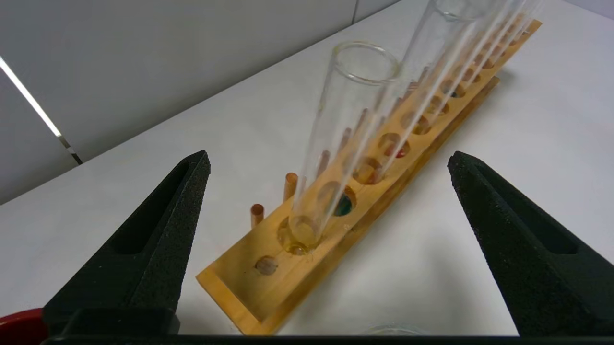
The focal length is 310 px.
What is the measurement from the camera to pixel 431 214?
0.911 ft

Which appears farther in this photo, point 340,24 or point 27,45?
point 340,24

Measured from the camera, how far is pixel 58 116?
0.244m

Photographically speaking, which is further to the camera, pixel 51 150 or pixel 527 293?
pixel 51 150

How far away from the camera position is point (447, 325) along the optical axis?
0.726ft

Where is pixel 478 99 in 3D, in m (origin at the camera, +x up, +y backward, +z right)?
(0.085, -0.369, 0.209)

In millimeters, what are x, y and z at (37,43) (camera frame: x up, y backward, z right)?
(86, -207, -180)

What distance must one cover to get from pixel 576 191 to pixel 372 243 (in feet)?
0.741

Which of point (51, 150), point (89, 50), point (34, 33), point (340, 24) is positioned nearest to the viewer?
point (34, 33)

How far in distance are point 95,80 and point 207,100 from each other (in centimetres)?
11.1

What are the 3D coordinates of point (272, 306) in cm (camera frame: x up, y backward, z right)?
(-6.2, -13.9, -1.4)

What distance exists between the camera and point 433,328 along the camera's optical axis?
8.63 inches

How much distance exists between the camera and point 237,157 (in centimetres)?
29.7

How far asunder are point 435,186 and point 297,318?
179mm

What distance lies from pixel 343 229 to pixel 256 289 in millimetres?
55

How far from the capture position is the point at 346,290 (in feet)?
0.757

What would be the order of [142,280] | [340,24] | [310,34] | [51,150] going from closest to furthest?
[142,280], [51,150], [310,34], [340,24]

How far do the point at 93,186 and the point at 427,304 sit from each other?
288 millimetres

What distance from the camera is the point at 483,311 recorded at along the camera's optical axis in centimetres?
22.9

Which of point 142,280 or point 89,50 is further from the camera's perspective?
point 89,50

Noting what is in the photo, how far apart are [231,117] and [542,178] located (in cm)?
32.8

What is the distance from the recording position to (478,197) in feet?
0.332

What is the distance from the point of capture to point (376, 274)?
9.46 inches
